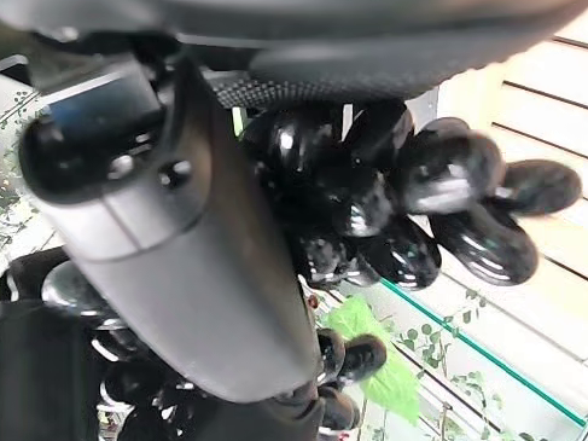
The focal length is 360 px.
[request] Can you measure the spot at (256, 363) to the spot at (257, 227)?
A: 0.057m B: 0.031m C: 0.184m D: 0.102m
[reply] B: 0.031m
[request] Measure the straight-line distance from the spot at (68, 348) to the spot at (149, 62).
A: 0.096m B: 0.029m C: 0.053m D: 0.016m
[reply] A: 0.096m
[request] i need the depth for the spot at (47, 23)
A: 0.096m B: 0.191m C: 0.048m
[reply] C: 0.048m
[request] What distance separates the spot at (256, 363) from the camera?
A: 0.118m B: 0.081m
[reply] B: 0.081m
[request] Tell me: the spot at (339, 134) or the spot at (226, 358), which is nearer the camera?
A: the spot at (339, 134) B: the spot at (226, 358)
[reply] B: the spot at (226, 358)
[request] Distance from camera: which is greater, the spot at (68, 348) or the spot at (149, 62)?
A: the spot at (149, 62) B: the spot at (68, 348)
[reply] B: the spot at (68, 348)
